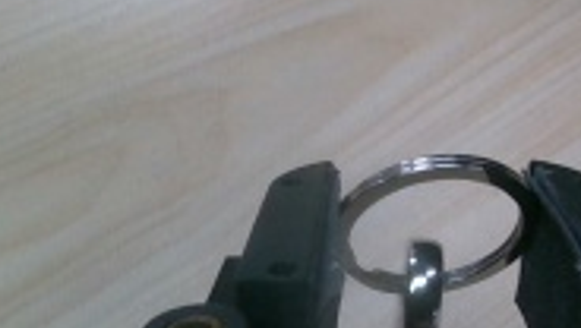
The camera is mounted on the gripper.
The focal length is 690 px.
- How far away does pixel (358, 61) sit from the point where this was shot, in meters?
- About 0.191 metres.
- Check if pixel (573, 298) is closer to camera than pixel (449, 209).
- yes
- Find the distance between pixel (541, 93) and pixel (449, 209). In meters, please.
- Around 0.048 metres.
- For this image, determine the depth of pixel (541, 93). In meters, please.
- About 0.186 metres.
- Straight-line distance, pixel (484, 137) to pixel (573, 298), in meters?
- Estimated: 0.103 metres.
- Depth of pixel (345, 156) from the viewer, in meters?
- The depth is 0.175 metres.
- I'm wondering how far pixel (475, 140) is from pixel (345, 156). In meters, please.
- Best guess: 0.035 metres.
